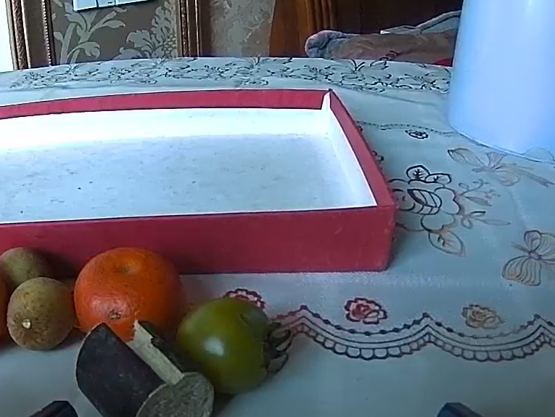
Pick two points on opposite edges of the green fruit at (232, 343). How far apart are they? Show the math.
True size ≈ 3.3 cm
Endpoints: (197, 308), (265, 376)
Size in the image = sqrt((265 - 197)^2 + (376 - 308)^2) = 96 px
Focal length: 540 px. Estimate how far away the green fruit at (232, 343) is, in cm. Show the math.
Depth = focal length * true size / size in the image = 540 * 3.3 / 96 = 18.6 cm
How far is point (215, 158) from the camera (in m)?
0.359
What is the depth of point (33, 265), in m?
0.215
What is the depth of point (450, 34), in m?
1.273
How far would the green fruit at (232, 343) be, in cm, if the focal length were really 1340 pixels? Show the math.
Depth = focal length * true size / size in the image = 1340 * 3.3 / 96 = 46.1 cm
